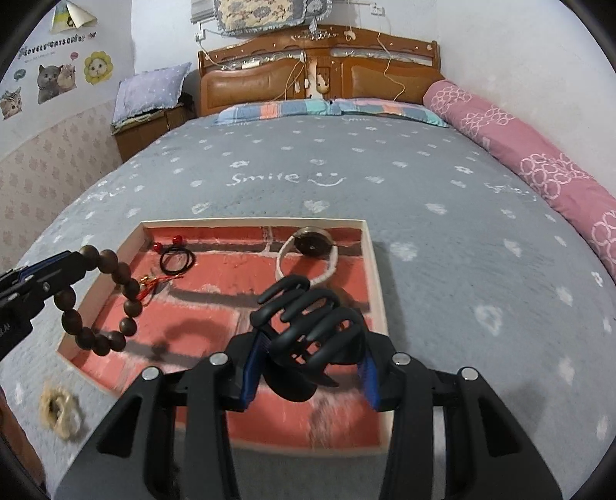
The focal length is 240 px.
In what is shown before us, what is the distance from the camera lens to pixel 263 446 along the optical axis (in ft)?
0.35

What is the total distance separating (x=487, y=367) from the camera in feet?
0.51

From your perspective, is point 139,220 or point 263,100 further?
point 263,100

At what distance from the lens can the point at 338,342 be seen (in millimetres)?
79

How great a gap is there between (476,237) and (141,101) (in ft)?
6.49

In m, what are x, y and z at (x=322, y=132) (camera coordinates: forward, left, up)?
(0.772, -0.046, 0.428)

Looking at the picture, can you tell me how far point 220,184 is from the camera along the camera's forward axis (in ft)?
1.51

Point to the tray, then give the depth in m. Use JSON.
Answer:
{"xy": [375, 292], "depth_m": 0.205}

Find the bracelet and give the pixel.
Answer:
(115, 304)

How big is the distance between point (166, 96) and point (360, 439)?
1.88 metres

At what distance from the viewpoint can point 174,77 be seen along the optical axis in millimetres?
1142

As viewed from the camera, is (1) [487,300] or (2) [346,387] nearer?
(2) [346,387]

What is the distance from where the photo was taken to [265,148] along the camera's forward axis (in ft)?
2.11

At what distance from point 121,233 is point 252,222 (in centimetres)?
29.1

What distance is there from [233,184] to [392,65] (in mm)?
1521

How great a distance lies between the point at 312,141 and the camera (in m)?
0.68

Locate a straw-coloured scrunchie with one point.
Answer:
[59,413]

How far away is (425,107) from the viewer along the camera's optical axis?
44.37 inches

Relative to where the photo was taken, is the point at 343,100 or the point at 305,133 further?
the point at 343,100

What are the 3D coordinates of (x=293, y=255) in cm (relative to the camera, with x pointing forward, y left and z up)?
(27.8, 1.9, -0.4)
